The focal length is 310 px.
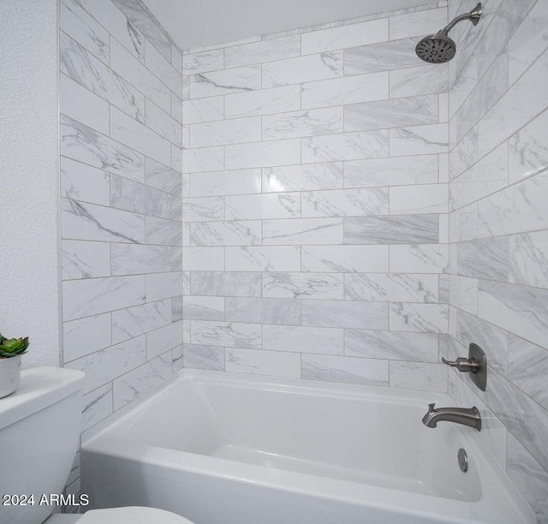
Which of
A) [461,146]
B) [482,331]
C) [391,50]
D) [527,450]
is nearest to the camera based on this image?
[527,450]

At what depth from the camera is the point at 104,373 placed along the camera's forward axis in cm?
133

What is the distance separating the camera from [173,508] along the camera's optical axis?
42.3 inches

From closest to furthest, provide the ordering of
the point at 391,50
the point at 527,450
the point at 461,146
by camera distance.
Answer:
the point at 527,450 < the point at 461,146 < the point at 391,50

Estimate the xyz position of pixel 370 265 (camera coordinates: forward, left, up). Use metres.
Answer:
(1.67, -0.52, -0.02)

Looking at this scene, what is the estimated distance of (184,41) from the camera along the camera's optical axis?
6.14 ft

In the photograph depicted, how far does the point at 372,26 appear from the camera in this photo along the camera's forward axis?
1.66 m

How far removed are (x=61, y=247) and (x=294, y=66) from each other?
153cm

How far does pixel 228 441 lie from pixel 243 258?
1.06 metres

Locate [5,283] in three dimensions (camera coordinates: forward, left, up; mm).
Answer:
(957, 829, -67)

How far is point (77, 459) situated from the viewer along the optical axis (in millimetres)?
1187

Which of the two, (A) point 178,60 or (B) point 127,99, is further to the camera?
(A) point 178,60

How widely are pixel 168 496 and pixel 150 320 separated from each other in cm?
80

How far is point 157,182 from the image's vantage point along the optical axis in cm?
170

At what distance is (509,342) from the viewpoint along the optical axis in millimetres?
921

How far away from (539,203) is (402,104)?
107cm

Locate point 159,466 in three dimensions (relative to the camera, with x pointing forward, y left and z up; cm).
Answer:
(109, 40, -72)

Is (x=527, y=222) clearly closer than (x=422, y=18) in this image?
Yes

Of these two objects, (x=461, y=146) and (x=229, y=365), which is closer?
(x=461, y=146)

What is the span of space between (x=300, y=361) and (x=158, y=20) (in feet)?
6.74

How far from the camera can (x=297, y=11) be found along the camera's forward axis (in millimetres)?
1638

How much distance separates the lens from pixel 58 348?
113cm

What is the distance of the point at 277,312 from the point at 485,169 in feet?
3.94
